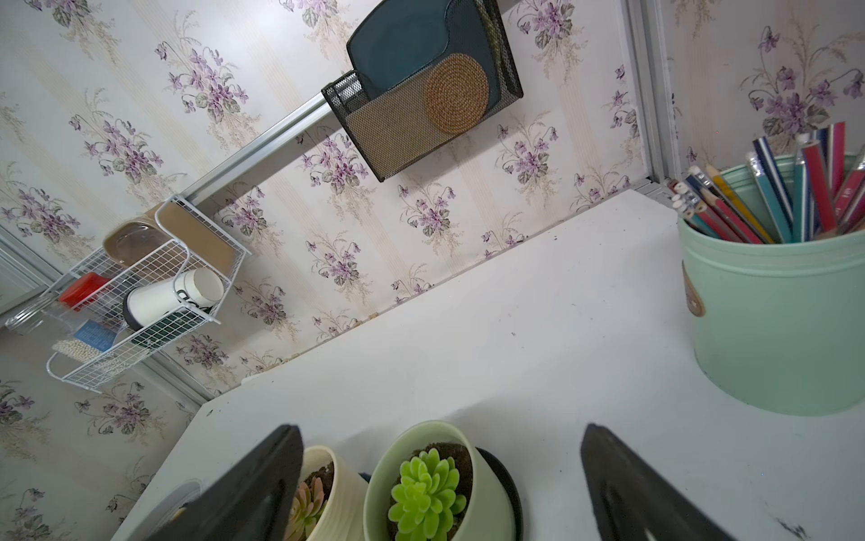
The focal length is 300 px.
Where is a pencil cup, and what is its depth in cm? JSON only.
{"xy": [776, 299], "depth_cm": 19.3}
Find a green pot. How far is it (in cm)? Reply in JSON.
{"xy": [488, 519], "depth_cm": 22.0}
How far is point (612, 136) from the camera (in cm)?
58.2
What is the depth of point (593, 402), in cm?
31.8
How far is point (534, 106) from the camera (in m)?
0.558
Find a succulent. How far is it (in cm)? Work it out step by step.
Pixel: (428, 504)
Opposite edges: (391, 494), (456, 494)
Apparent size = 456 - 391 = 65 px
Physical size ≈ 5.3 cm
Depth = focal length * physical size / apparent size = 300 * 5.3 / 65 = 24.5 cm
